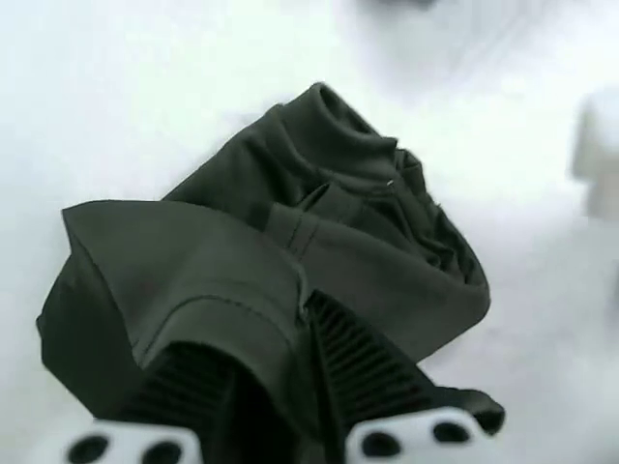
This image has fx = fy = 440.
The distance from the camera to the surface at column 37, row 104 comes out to 179 mm.
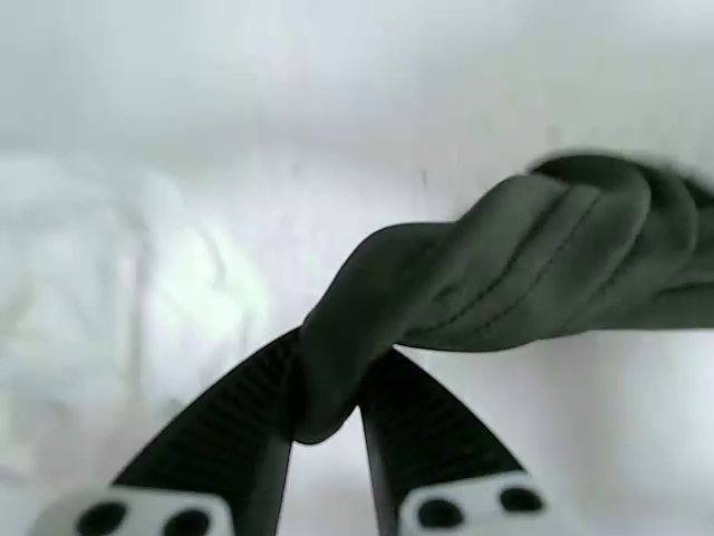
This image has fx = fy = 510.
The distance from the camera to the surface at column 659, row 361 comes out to 259 mm.
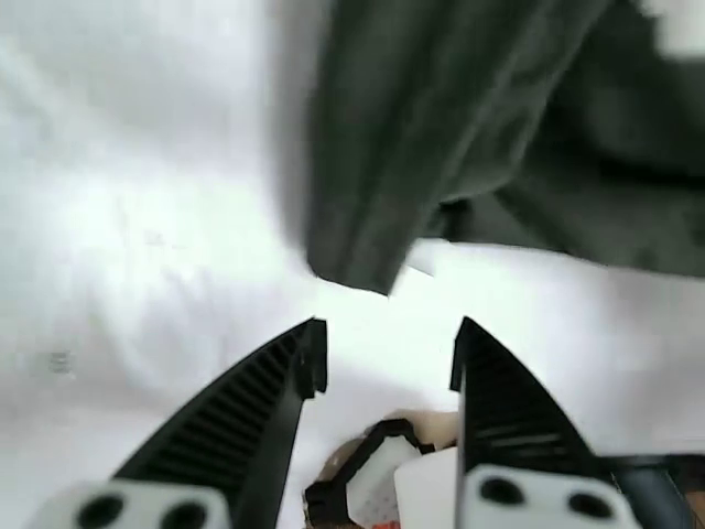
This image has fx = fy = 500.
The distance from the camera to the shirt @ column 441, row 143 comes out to 162 mm.
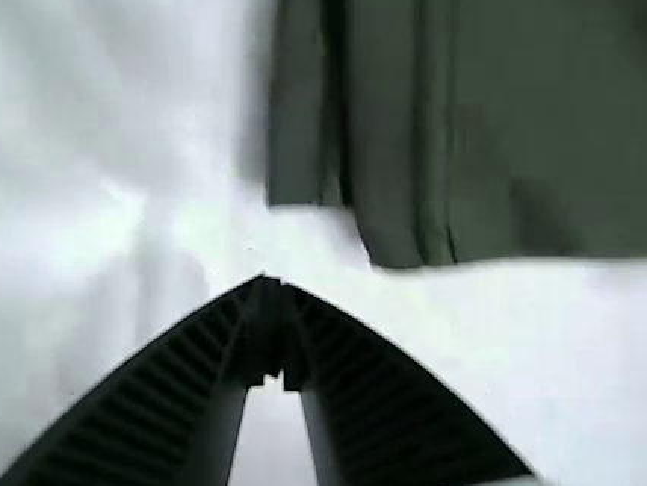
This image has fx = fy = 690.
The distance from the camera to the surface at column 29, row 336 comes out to 167 mm.
